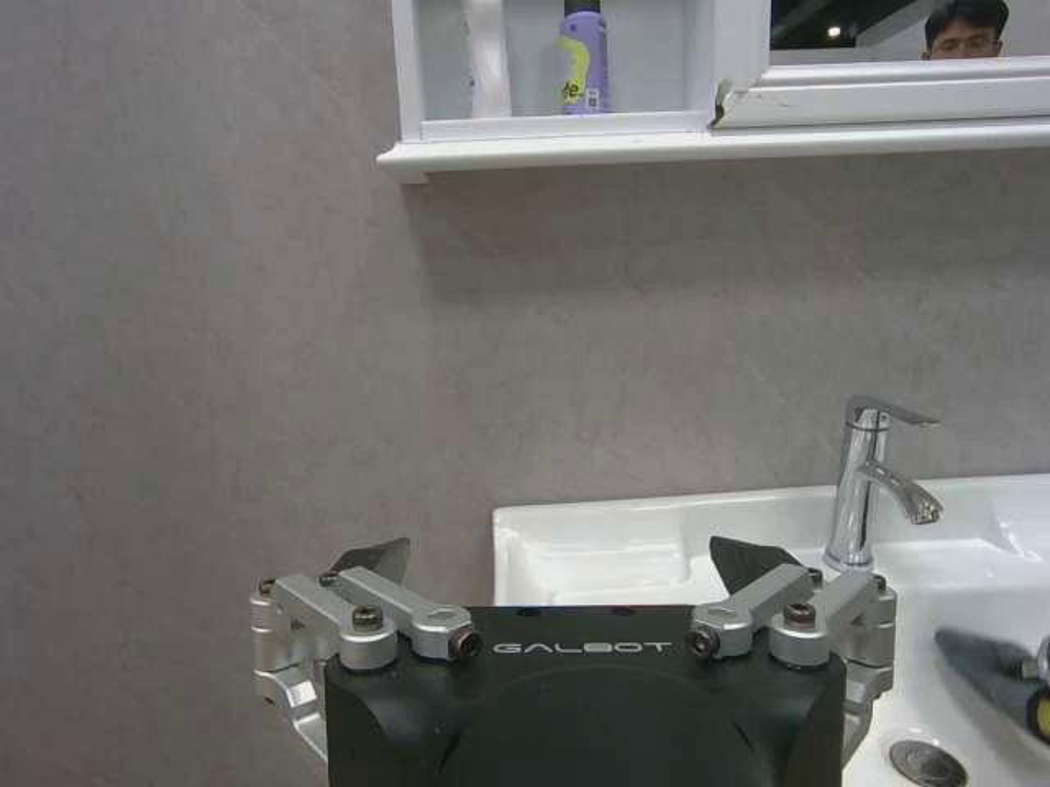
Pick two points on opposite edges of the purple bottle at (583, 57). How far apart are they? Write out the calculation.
Real size ≈ 3.8 cm
Opposite edges: (567, 58), (608, 56)
Size in pixels = √((608 − 567)² + (58 − 56)²) = 41 px
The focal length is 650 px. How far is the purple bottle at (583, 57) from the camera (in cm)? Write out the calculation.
Distance from the camera = focal length × real size ÷ size in pixels = 650 × 3.8 ÷ 41 = 60.2 cm
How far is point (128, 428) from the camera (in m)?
0.705
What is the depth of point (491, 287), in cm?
68.7
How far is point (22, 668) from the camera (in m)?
0.766
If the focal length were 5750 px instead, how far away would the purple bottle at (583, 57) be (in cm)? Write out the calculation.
Distance from the camera = focal length × real size ÷ size in pixels = 5750 × 3.8 ÷ 41 = 532.9 cm
